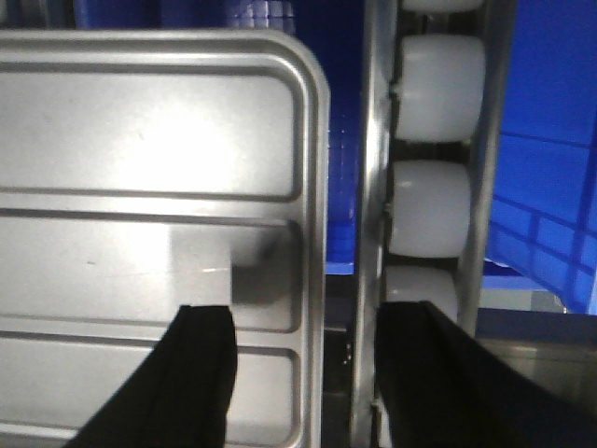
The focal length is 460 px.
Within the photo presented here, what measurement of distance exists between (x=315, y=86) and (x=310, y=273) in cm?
5.4

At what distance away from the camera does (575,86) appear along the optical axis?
35.7cm

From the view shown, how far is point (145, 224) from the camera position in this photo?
0.456ft

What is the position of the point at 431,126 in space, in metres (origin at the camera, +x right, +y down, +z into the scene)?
(0.038, -0.023, 0.131)

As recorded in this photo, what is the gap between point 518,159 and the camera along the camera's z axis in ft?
1.40

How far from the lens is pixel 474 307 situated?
15.1 cm

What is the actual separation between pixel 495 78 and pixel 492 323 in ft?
0.35

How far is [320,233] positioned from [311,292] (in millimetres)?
19

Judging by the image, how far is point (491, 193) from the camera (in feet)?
0.46

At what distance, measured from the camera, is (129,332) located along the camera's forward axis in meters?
0.15

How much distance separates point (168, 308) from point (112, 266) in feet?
0.07

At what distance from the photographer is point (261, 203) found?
0.436ft

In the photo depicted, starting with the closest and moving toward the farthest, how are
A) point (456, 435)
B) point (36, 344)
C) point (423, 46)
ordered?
point (456, 435)
point (423, 46)
point (36, 344)

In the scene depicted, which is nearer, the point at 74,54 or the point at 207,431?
the point at 207,431

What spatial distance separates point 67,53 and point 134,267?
0.06 meters

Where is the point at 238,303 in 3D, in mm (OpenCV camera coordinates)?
(-18, 29, 143)

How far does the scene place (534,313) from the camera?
201 millimetres

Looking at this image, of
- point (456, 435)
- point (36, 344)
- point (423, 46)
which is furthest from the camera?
point (36, 344)

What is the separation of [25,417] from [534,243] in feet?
1.31

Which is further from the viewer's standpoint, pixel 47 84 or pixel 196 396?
pixel 47 84

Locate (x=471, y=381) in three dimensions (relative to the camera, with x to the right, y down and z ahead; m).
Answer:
(0.028, 0.028, 0.076)

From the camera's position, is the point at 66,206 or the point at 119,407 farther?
the point at 66,206

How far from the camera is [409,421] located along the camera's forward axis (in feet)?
0.24
